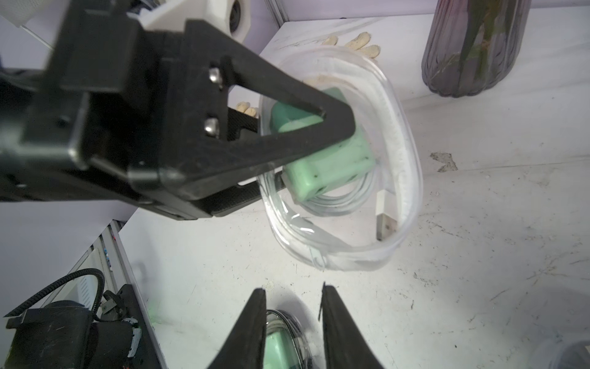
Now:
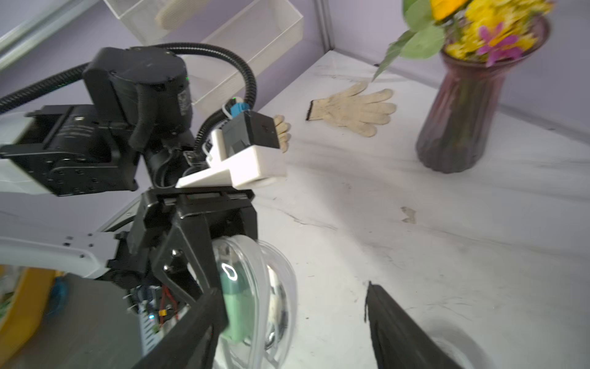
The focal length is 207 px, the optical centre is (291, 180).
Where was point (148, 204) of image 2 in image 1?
moved
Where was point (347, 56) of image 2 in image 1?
[306, 21]
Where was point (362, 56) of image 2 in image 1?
[323, 17]
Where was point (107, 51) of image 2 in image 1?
moved
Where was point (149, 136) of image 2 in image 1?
moved
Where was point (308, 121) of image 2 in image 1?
hidden
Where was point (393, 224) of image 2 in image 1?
[427, 180]
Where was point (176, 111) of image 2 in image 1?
moved
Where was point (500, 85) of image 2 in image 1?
out of view
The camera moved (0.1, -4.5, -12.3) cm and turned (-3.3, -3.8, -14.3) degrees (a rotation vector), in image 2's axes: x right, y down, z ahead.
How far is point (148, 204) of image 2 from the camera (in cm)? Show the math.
Match in image 1: it moved, so can't triangulate
Estimated depth ≈ 15.0 cm
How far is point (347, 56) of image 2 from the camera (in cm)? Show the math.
Match in image 1: (306, 21)
Lens distortion: small, but non-square pixels can throw off triangulation
Estimated depth ≈ 66.7 cm
